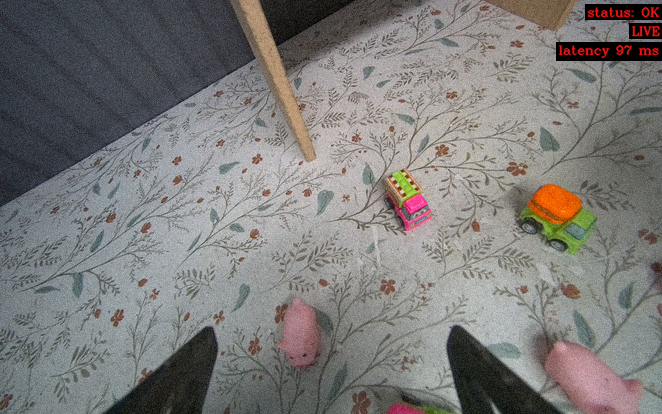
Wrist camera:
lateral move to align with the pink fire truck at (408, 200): right 7.5 cm
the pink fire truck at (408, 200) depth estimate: 22.0 cm
